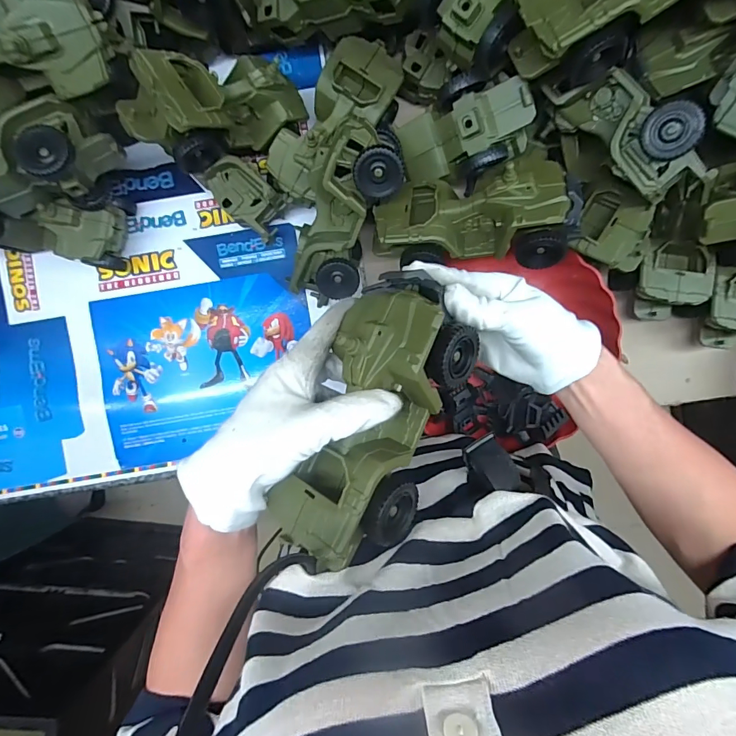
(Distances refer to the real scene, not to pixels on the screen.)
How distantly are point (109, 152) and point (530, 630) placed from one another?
1.643ft

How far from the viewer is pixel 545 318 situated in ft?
1.016

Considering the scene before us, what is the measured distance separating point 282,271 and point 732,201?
45.8 centimetres

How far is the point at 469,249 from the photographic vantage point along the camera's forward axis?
16.92 inches

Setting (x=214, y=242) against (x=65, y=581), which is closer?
(x=214, y=242)

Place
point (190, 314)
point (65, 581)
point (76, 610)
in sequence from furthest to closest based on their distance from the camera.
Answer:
point (65, 581) > point (76, 610) > point (190, 314)

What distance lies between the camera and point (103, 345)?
1.695ft

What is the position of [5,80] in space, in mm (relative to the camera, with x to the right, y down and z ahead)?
(-312, -247, 371)

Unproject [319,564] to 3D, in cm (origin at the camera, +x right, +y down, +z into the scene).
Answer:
(-3.3, 13.3, 29.2)

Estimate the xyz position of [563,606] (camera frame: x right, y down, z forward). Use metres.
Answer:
(0.093, 0.113, 0.205)

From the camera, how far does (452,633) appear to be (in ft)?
0.685

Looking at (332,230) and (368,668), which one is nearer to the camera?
(368,668)

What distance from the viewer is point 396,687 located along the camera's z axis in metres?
0.187

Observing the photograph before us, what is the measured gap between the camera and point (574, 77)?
357 mm

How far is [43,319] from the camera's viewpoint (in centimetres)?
52.4

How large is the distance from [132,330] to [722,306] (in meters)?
0.661

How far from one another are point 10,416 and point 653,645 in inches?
25.35

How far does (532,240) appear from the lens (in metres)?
0.399

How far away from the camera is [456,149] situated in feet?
1.383

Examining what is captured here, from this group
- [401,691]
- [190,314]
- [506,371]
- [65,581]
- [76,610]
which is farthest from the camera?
[65,581]

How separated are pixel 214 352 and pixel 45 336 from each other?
20.6 centimetres
